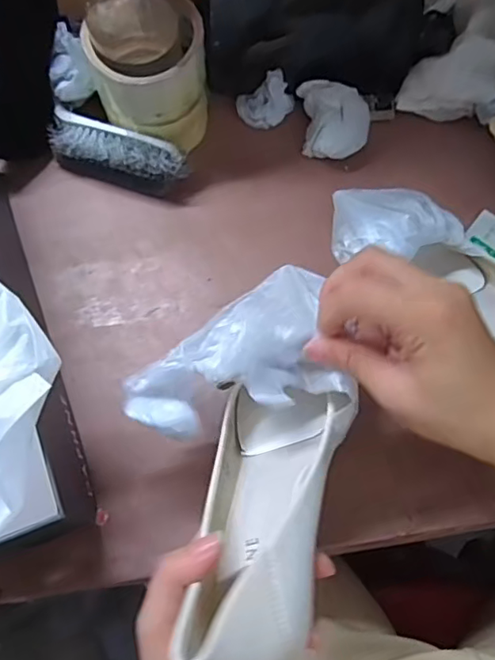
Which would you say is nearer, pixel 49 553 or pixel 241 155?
pixel 49 553

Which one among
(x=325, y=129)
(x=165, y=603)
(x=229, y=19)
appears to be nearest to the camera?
(x=165, y=603)

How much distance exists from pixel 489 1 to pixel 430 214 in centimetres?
19.8

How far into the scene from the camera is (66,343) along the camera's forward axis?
430 millimetres

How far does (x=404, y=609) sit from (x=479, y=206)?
408 mm

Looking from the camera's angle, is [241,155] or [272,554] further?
[241,155]

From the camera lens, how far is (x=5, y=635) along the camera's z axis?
37.64 inches

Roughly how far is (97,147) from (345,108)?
0.649 feet

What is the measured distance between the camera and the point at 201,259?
45.5 centimetres

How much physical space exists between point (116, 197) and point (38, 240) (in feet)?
0.233

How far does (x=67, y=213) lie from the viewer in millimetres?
467

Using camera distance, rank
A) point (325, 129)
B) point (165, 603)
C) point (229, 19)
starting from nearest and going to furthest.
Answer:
point (165, 603), point (325, 129), point (229, 19)

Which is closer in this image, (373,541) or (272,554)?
(272,554)

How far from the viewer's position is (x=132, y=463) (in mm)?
402

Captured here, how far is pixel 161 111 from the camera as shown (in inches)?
16.96

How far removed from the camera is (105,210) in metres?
0.469

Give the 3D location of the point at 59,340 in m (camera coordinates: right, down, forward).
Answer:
(-0.142, 0.008, 0.431)

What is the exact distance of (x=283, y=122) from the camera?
486mm

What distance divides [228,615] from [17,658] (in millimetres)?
931

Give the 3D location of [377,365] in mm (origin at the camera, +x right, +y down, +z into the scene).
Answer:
(65, 18, 285)

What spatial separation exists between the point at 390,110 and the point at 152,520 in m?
0.378

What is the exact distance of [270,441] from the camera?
1.179 feet

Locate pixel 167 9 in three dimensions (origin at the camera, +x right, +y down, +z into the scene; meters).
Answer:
(-0.056, -0.223, 0.412)
